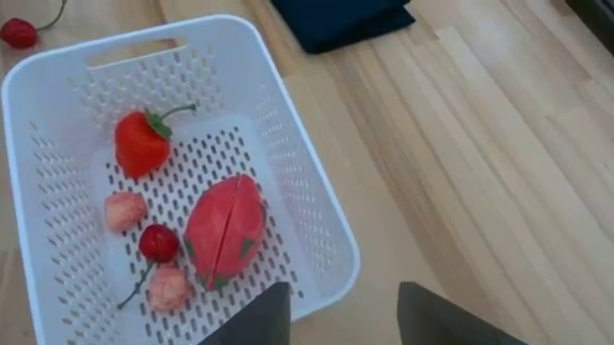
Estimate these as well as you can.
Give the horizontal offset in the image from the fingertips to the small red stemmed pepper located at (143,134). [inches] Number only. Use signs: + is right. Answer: -4.9
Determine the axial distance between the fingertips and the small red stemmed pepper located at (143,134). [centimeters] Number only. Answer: 17.9
